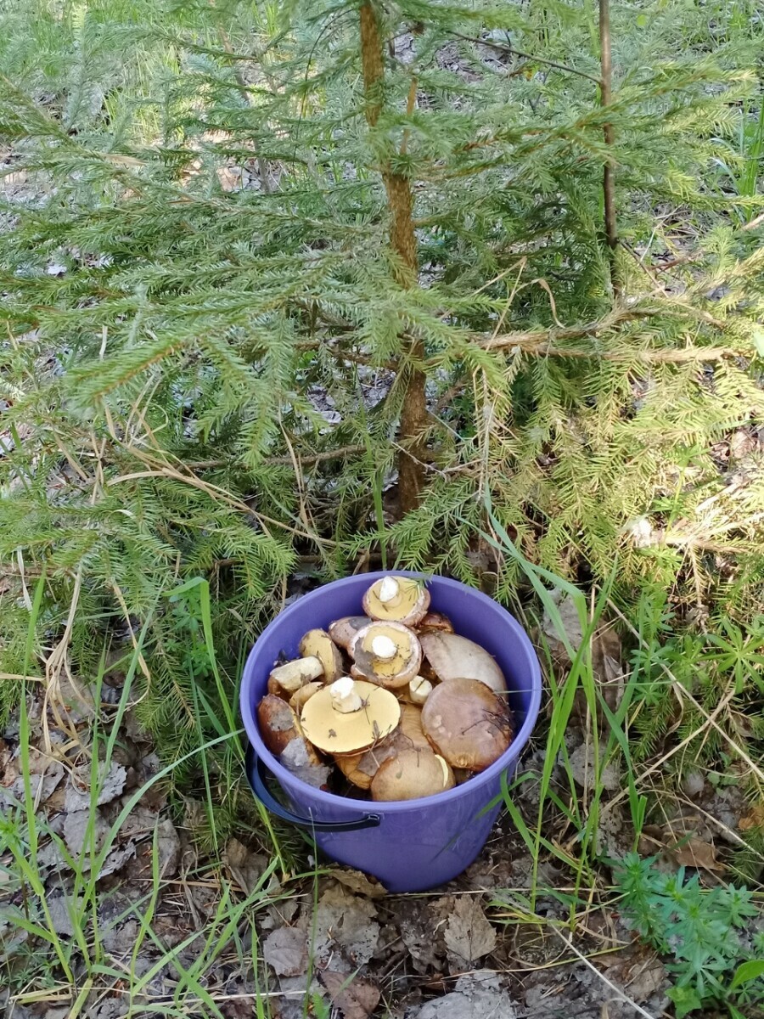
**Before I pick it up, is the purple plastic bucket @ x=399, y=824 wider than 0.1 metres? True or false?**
true

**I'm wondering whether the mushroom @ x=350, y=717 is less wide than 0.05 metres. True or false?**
false

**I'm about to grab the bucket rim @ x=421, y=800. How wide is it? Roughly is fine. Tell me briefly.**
My estimate is 0.26 metres.

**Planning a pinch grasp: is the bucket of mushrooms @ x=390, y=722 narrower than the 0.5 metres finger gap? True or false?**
true

